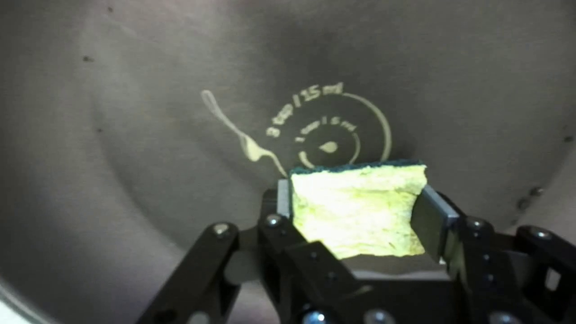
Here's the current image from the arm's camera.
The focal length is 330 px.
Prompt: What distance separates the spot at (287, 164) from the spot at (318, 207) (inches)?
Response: 1.2 in

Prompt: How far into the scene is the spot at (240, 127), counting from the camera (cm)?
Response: 16.2 cm

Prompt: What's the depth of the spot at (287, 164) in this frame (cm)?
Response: 17.2 cm

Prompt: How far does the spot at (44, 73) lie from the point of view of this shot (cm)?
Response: 15.1 cm

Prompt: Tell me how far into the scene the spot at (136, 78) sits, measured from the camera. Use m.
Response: 0.151 m

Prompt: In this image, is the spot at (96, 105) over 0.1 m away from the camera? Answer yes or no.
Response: yes

